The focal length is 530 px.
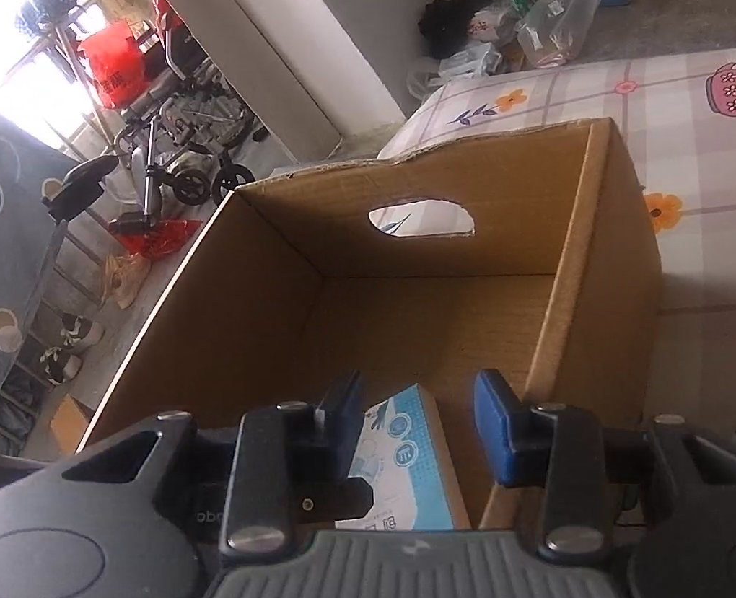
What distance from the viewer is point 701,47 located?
3.591ft

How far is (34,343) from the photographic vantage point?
2075mm

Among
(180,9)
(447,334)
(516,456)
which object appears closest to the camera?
(516,456)

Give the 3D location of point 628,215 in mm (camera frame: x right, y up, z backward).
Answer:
(125, 39, -241)

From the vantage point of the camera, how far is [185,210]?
205.8 centimetres

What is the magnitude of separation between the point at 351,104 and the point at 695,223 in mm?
1545

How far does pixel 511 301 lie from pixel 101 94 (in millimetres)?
2112

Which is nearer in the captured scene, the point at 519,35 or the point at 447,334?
the point at 447,334

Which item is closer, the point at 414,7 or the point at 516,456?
the point at 516,456

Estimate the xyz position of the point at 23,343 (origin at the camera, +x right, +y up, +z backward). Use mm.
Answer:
(-1501, -218, -2041)

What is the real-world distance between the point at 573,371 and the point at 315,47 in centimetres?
158.3

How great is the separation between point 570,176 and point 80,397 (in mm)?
2144

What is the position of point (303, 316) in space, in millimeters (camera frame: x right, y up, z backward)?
(-55, -15, -466)

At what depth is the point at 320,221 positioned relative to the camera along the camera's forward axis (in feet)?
1.389

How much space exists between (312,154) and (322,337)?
145.9cm

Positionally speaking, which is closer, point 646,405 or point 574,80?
point 646,405

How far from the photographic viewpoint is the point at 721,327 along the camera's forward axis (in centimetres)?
26.1

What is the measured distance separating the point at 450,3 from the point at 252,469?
1847mm

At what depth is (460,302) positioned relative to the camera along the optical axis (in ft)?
1.254

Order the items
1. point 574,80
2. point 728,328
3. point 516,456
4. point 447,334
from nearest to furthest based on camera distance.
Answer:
point 516,456 < point 728,328 < point 447,334 < point 574,80

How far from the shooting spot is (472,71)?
1.529m

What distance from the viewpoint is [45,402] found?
2.091 m

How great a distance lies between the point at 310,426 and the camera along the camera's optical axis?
103mm
